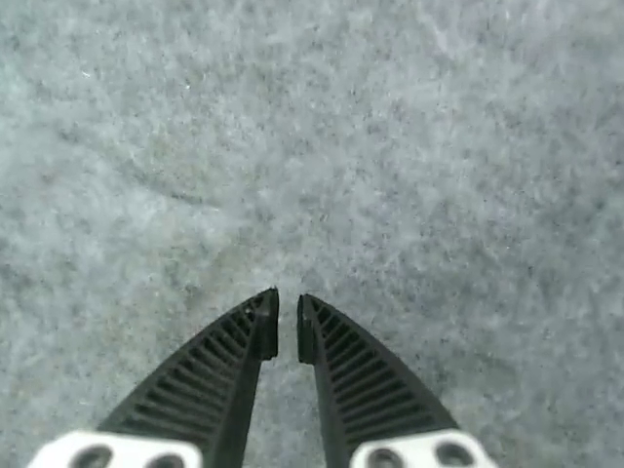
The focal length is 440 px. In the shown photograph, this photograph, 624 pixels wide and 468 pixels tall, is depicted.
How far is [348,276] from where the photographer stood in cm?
16.1

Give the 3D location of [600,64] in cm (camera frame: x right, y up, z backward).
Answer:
(10.5, 6.4, -16.6)

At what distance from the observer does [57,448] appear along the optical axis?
0.234 feet

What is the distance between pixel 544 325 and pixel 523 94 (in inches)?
3.37

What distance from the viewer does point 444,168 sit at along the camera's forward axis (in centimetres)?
16.4

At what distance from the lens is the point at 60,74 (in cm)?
16.8

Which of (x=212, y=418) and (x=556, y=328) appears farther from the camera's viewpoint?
(x=556, y=328)

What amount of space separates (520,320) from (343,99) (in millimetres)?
104

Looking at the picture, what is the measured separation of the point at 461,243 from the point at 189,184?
0.103 meters

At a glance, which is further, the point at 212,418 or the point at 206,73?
the point at 206,73

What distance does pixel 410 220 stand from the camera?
0.162 metres

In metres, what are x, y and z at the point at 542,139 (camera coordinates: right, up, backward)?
(0.082, 0.035, -0.164)

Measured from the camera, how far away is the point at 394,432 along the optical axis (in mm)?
82

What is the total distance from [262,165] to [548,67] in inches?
4.49

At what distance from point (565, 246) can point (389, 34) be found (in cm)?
10.3

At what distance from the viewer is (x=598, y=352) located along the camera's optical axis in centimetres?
15.5

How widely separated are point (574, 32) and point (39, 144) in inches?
8.12

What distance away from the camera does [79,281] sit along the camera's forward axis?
0.157 m

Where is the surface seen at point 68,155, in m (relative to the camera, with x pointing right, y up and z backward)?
(-0.095, 0.030, -0.167)

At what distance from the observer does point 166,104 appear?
0.555 ft
